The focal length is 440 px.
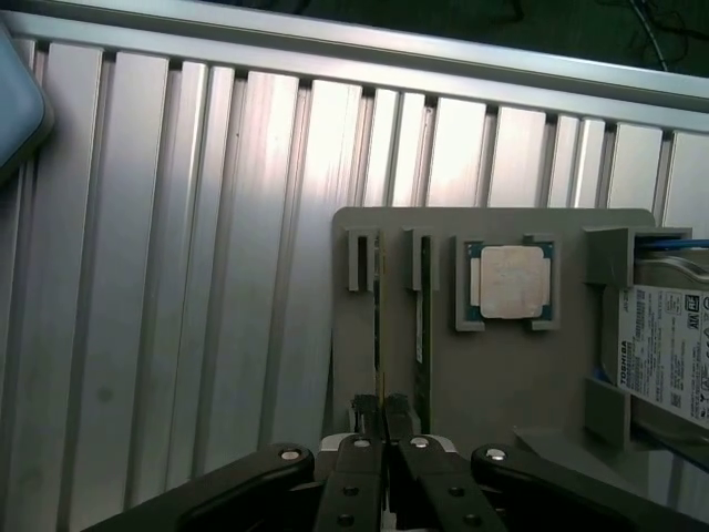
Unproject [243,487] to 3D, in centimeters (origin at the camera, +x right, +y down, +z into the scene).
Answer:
(-2.2, 4.4, 8.8)

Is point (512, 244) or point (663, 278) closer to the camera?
point (663, 278)

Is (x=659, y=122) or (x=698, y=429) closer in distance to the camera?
(x=698, y=429)

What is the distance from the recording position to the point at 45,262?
26.4cm

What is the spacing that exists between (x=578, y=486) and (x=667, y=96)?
300 millimetres

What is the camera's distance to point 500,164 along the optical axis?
278mm

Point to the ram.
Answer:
[380,321]

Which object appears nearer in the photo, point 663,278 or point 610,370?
point 663,278

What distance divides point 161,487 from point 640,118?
1.280 feet

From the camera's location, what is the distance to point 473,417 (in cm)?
27.4

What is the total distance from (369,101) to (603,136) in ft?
0.507

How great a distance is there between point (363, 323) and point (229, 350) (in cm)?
8.6

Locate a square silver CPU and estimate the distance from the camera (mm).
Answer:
(512,280), 259 mm

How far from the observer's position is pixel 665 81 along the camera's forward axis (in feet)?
0.927

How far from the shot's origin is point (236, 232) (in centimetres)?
27.1

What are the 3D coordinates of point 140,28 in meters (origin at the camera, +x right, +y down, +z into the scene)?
(-0.132, -0.150, 0.267)

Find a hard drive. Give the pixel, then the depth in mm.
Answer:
(665, 356), 218 mm

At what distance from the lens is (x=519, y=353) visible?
0.899 feet

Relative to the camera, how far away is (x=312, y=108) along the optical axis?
27.1 centimetres

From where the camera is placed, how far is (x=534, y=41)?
1131 mm
